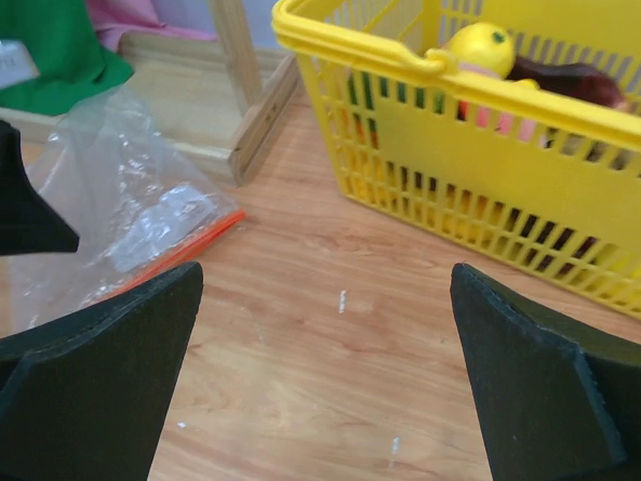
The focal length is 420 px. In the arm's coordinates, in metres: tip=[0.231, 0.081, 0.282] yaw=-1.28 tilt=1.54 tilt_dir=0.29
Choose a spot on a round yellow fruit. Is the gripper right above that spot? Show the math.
Round yellow fruit: at (481, 43)
Where the gripper would land: (349, 438)
Gap right in the picture ≈ 0.159 m
Gap up in the picture ≈ 0.377 m
Picture right, in the arm's axes = (cos(yaw), sin(yaw)) = (cos(-1.28), sin(-1.28)) = (0.287, -0.958)
Picture up, in the arm's axes = (-sin(yaw), cos(yaw)) = (0.958, 0.287)
Move = gap right × picture right + gap up × picture up = 0.159 × (0.287, -0.958) + 0.377 × (0.958, 0.287) = (0.407, -0.044) m
Goal = tip + move = (0.231, 0.081) + (0.407, -0.044) = (0.638, 0.037) m
Distance to move = √(0.407² + (-0.044)²) = 0.409 m
Lined up (within 0.02 m)? 0.409 ≥ 0.02, so no
